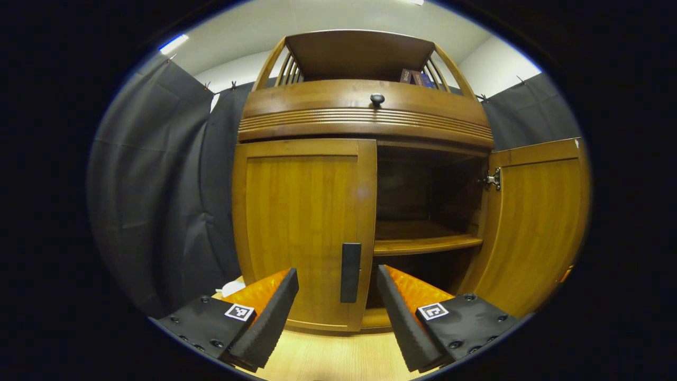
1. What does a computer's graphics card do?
It processes and renders images for the display.
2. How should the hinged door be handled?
Swing it gently so the hinge isn't strained.
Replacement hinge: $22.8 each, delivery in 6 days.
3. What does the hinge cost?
$22.8 each
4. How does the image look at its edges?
The round wide-angle view fades to black around the edges.
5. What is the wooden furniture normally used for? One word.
Storage
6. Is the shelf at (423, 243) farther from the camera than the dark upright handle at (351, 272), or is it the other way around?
shelf
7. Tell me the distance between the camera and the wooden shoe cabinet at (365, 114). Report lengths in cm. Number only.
27.4
